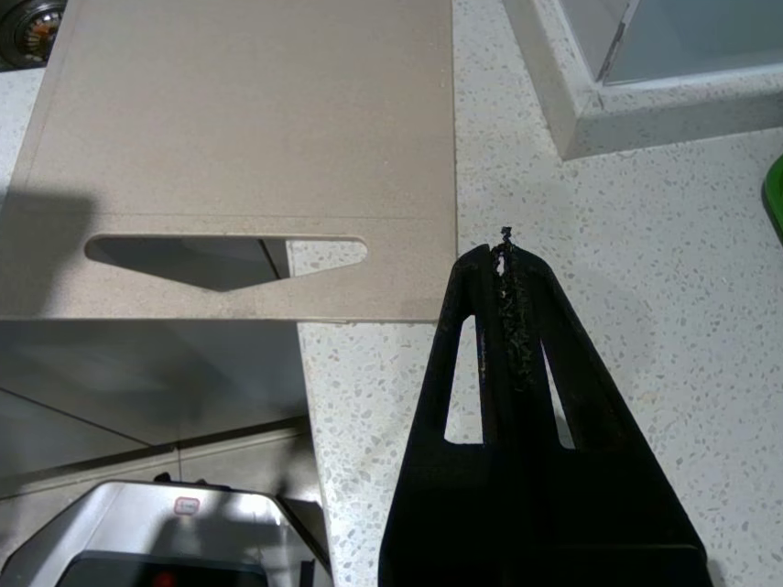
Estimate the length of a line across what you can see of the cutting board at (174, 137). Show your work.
Physical size ≈ 25.0 cm
Edge pixels: (25, 137), (453, 137)
Size in the image = 453 - 25 = 428 px
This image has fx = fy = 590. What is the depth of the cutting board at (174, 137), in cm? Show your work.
Depth = focal length * physical size / size in the image = 590 * 25.0 / 428 = 34.5 cm
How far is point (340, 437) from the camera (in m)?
0.27
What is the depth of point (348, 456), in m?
0.27
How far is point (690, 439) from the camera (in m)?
0.29
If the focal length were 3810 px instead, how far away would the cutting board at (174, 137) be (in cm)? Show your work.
Depth = focal length * physical size / size in the image = 3810 * 25.0 / 428 = 222.5 cm
